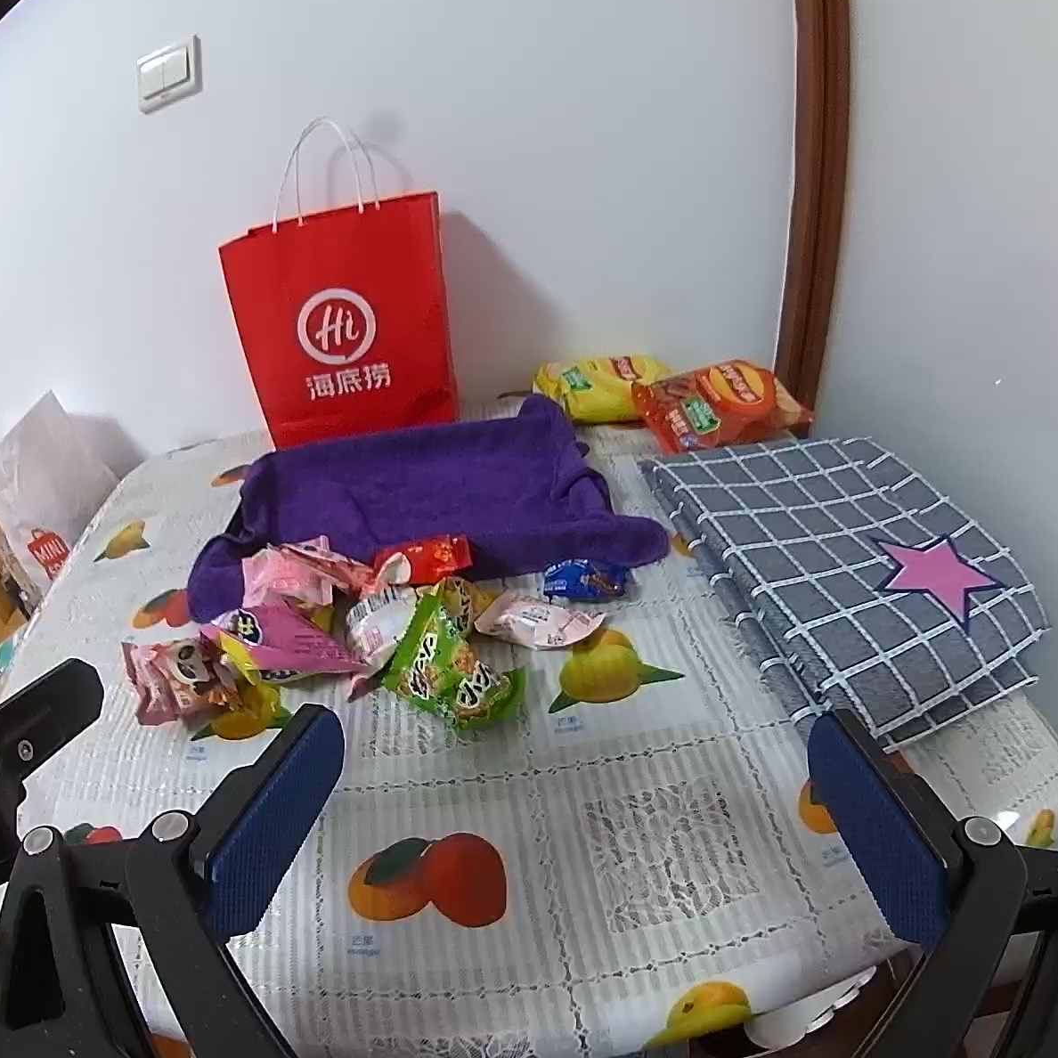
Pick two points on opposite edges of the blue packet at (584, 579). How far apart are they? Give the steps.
Physical size ≈ 6.0 cm
Edges: (543, 576), (626, 583)
Size in pixels = √((626 - 543)² + (583 - 576)²) = 83 px
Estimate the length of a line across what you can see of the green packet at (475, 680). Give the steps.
Physical size ≈ 7.9 cm
Edges: (404, 635), (516, 706)
Size in pixels = √((516 - 404)² + (706 - 635)²) = 133 px
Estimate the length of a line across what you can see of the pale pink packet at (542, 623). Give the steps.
Physical size ≈ 7.0 cm
Edges: (486, 608), (586, 636)
Size in pixels = √((586 - 486)² + (636 - 608)²) = 104 px
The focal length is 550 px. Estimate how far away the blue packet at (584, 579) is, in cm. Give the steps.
Distance = focal length × physical size / size in pixels = 550 × 6.0 / 83 = 39.8 cm
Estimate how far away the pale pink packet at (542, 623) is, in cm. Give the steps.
Distance = focal length × physical size / size in pixels = 550 × 7.0 / 104 = 37.0 cm
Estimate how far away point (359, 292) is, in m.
0.47
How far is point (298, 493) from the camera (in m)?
0.51
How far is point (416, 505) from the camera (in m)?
0.49
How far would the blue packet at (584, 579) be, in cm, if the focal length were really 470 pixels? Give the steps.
Distance = focal length × physical size / size in pixels = 470 × 6.0 / 83 = 34.0 cm
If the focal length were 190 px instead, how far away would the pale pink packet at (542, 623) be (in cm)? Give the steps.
Distance = focal length × physical size / size in pixels = 190 × 7.0 / 104 = 12.8 cm
